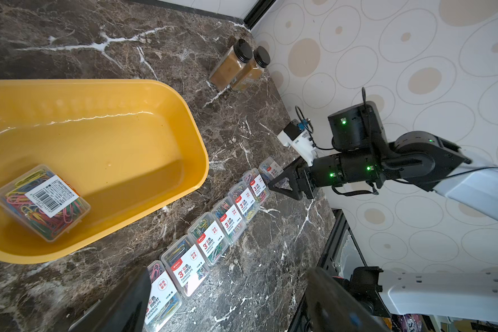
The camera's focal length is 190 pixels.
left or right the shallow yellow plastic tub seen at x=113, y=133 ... Left
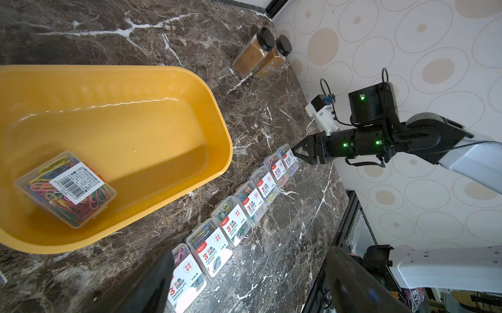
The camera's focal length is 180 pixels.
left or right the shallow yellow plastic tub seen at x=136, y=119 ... Left
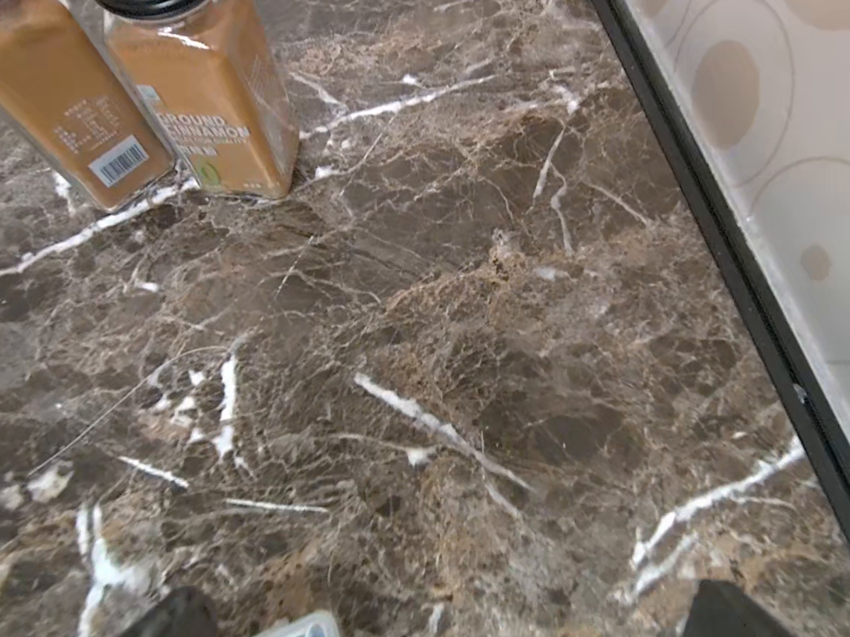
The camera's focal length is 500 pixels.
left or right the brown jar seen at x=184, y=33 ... Left
